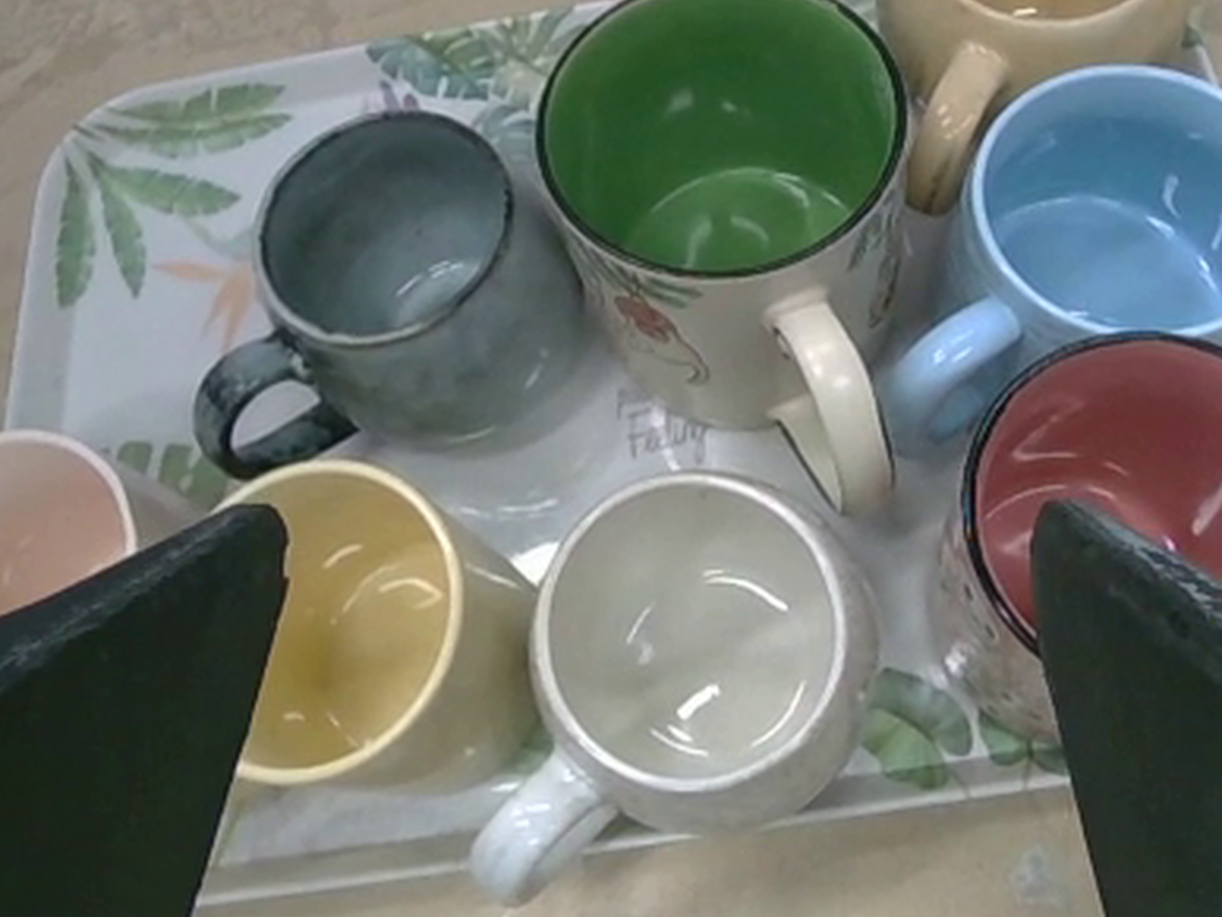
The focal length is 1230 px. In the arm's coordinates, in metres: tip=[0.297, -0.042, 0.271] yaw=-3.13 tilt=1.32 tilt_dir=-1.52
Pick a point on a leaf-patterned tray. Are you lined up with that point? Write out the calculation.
Leaf-patterned tray: pixel (143, 297)
Going straight down, the gripper lands at: (769, 744)
Error right in the picture ≈ -0.243 m
Error up in the picture ≈ 0.180 m
Picture right, in the arm's axes = (cos(yaw), sin(yaw)) = (cos(-3.13), sin(-3.13)) = (-1.000, -0.012)
Picture up, in the arm's axes = (-sin(yaw), cos(yaw)) = (0.012, -1.000)
Move = error right · picture right + error up · picture up = -0.243 · (-1.000, -0.012) + 0.180 · (0.012, -1.000) = (0.245, -0.177) m
Target = tip + move = (0.297, -0.042) + (0.245, -0.177) = (0.542, -0.219) m
Length of the move = √(0.245² + (-0.177)²) = 0.302 m
Lined up (within 0.02 m)? 0.302 ≥ 0.02, so no
